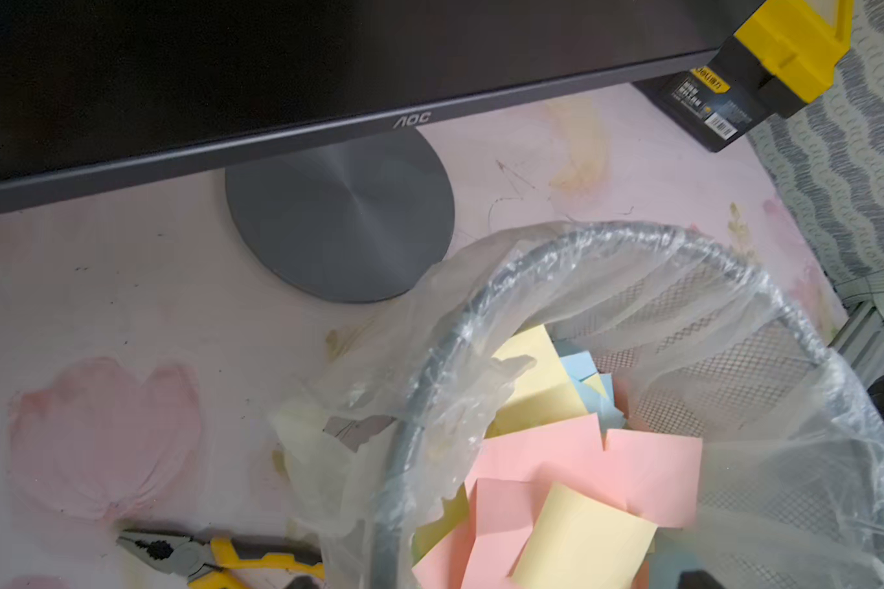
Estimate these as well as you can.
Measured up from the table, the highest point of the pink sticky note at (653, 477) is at one hundred ninety millimetres.
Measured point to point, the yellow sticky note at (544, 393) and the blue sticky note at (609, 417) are fifty-eight millimetres apart.
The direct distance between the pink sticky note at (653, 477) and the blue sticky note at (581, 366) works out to seventy-two millimetres.
